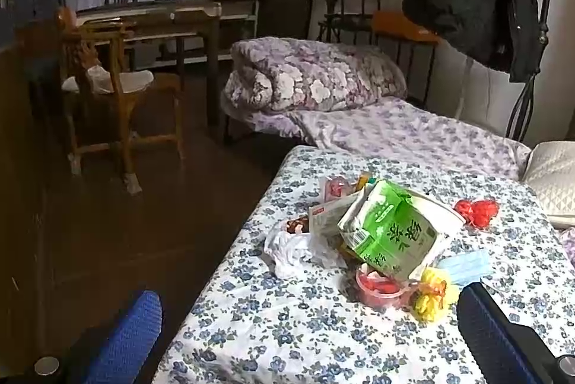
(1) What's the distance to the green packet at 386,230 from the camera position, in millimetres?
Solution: 392 millimetres.
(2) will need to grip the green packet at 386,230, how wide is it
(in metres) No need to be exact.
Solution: 0.09 metres.
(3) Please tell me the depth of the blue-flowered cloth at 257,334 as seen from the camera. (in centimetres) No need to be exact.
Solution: 33 centimetres.
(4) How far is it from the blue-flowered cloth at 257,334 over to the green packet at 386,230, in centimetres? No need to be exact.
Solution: 18 centimetres.
